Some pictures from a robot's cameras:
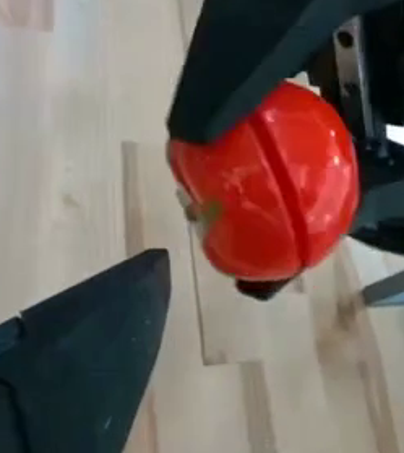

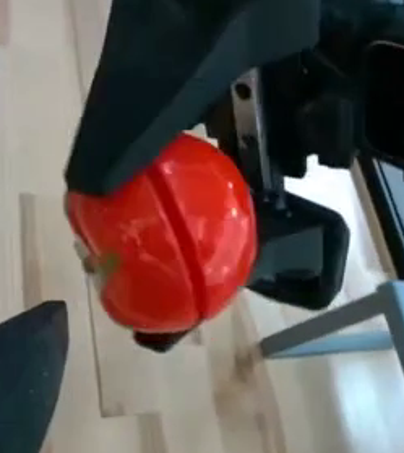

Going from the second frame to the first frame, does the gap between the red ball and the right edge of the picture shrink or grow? Shrink.
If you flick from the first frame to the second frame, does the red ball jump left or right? Left.
